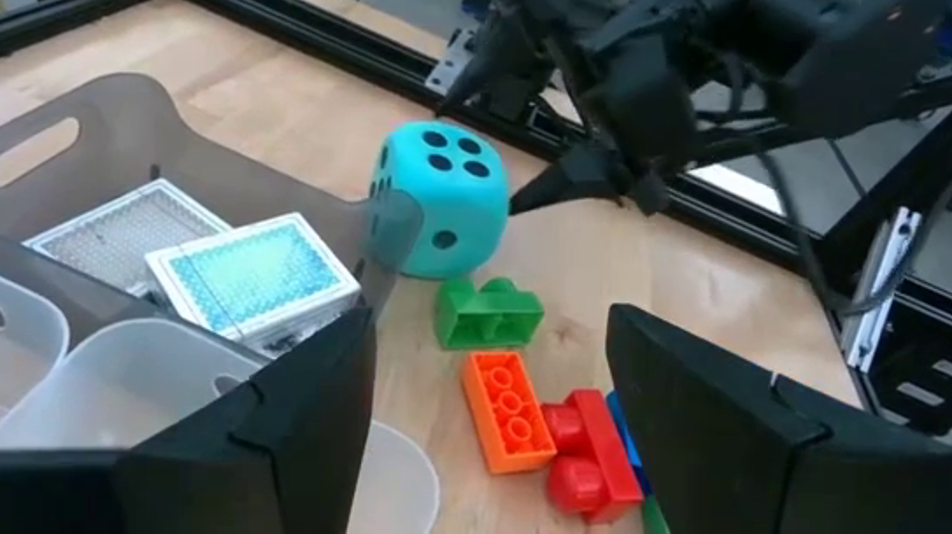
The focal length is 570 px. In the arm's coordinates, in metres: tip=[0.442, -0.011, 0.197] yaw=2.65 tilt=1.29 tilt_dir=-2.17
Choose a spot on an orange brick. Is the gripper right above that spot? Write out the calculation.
Orange brick: at (505, 407)
Spot straight below the gripper: below the image
Gap right in the image ≈ 0.091 m
Gap up in the image ≈ 0.114 m
Image right, in the arm's axes = (cos(yaw), sin(yaw)) = (cos(2.65), sin(2.65)) = (-0.882, 0.472)
Image up, in the arm's axes = (-sin(yaw), cos(yaw)) = (-0.472, -0.882)
Move = gap right · image right + gap up · image up = 0.091 · (-0.882, 0.472) + 0.114 · (-0.472, -0.882) = (-0.134, -0.058) m
Goal = tip + move = (0.442, -0.011) + (-0.134, -0.058) = (0.308, -0.069) m
Length of the move = √((-0.134)² + (-0.058)²) = 0.146 m
Lined up (within 0.02 m)? 0.146 ≥ 0.02, so no
